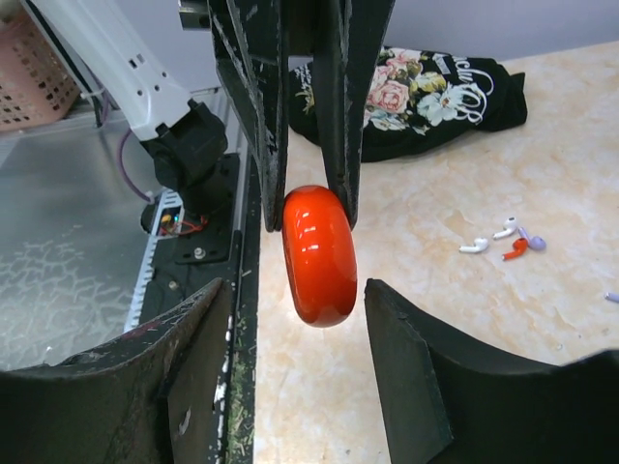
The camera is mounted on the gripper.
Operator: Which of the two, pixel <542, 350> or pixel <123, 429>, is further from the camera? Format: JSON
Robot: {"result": "pixel <542, 350>"}
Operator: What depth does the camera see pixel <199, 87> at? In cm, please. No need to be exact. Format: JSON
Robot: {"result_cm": 73}
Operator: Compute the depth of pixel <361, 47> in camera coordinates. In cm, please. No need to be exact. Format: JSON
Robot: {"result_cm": 11}
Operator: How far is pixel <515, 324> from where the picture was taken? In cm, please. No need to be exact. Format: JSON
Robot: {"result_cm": 37}
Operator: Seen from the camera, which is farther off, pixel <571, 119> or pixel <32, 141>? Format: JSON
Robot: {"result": "pixel <32, 141>"}
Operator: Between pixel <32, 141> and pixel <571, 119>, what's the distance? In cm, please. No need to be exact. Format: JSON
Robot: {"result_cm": 92}
